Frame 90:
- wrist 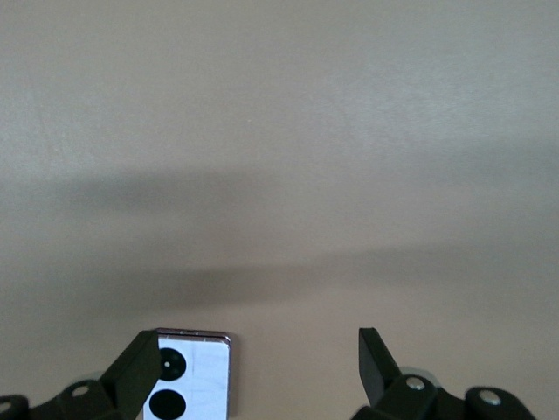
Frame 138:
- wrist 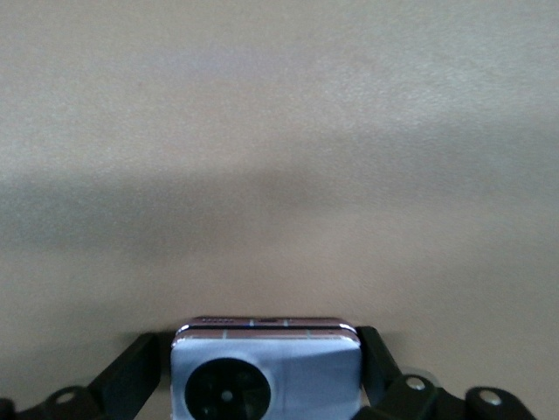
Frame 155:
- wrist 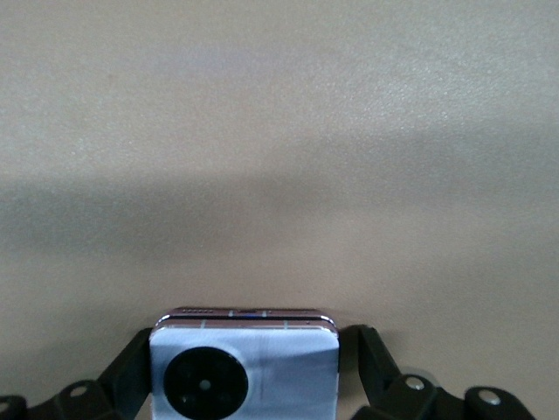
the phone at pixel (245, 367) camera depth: 13cm
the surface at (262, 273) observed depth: 14cm
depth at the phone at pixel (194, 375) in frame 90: 28cm
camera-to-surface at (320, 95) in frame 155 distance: 13cm
